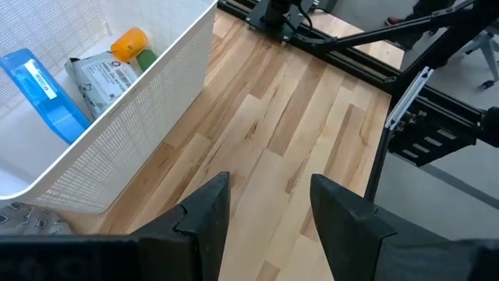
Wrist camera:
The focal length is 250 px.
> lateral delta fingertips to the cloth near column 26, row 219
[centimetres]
Just about 34.1 centimetres left.
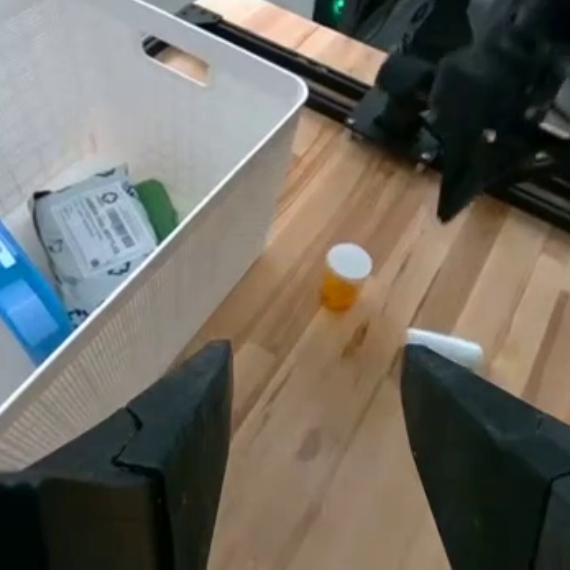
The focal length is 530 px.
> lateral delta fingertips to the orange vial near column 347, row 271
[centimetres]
Just about 5.7 centimetres right.
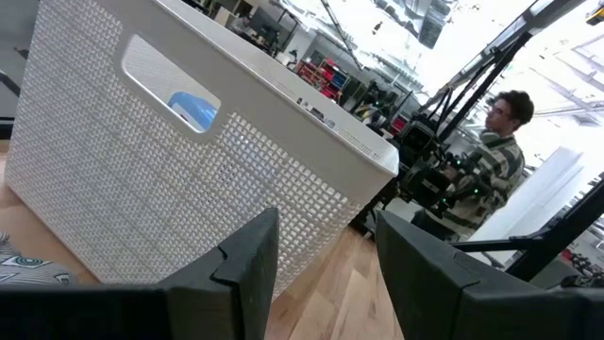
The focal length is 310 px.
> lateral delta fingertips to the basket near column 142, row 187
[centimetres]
Just about 12.7 centimetres left.
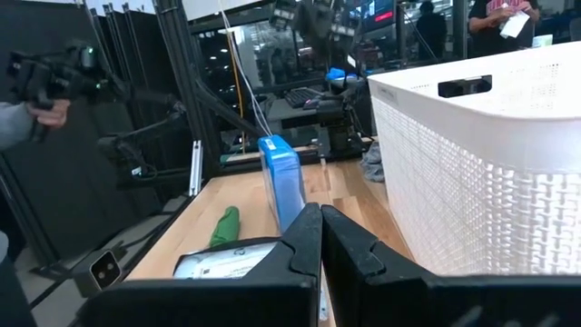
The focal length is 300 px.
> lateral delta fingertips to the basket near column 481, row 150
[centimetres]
Just about 8.2 centimetres right.
